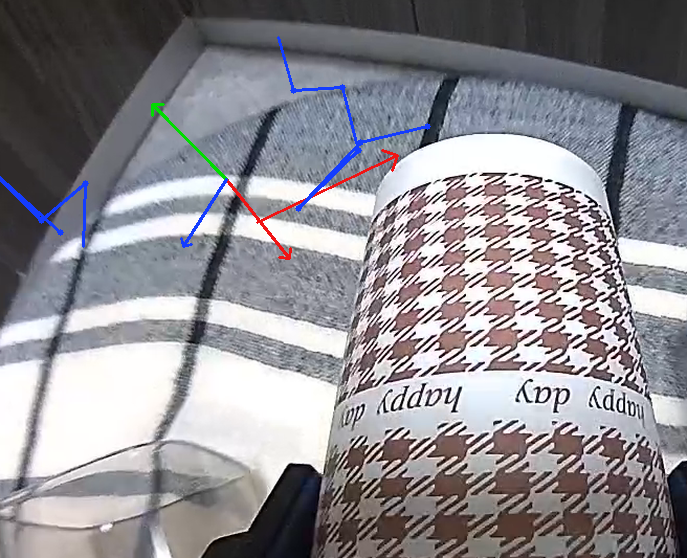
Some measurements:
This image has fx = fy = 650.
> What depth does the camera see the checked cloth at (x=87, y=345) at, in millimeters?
216 mm
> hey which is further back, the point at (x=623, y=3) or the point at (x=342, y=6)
the point at (x=342, y=6)
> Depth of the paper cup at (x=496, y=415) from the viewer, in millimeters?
86 mm
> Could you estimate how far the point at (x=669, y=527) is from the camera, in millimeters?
85 mm
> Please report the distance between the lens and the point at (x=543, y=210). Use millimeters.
108 mm
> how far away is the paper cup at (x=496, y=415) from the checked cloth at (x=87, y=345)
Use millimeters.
172 mm
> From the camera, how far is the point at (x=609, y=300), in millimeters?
103 mm
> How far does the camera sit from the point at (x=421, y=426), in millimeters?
89 mm
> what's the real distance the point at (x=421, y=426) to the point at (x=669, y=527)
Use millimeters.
42 mm
